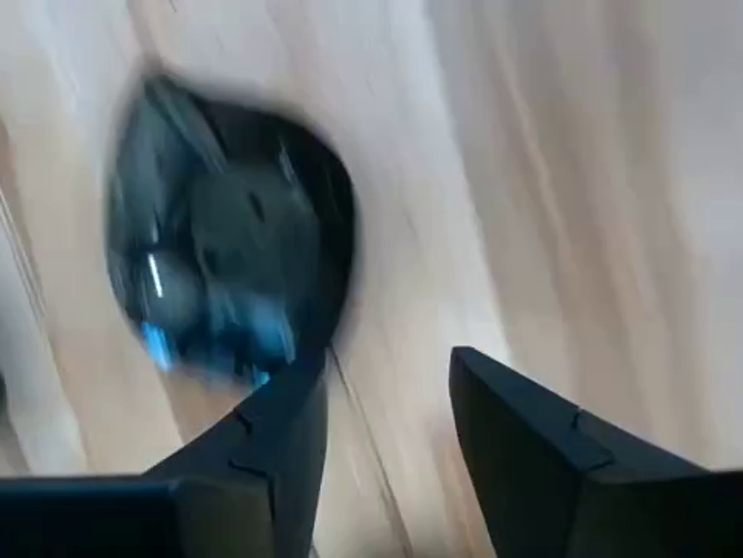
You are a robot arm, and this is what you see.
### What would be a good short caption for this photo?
Gripper above a wood-grain surface

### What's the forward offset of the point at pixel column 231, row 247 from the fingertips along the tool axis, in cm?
The along-axis distance from the fingertips to the point at pixel column 231, row 247 works out to 5.1 cm.

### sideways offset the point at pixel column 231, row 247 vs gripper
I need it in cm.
Relative to the jaws, the side-to-side position of the point at pixel column 231, row 247 is 4.6 cm to the left.

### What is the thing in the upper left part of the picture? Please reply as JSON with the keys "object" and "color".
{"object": "shiny rounded item with a pointed corner, exact identity unclear", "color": "black or very dark"}

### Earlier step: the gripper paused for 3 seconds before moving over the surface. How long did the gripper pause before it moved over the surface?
3 seconds

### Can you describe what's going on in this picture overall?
A gripper with two dark jaws is held over a pale surface with wood-like grain. A glossy, dark, rounded object with bright reflections sits on the surface, and the view is blurry.

